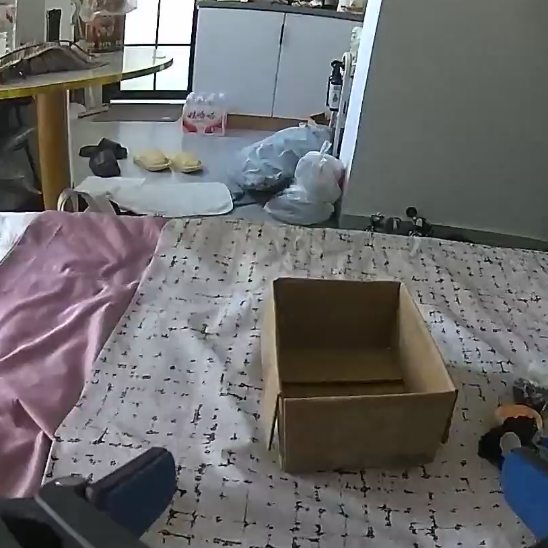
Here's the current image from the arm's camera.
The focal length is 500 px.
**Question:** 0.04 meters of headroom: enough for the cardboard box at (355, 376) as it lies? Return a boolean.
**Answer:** false

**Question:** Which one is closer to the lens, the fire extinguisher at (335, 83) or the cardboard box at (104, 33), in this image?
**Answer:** the cardboard box

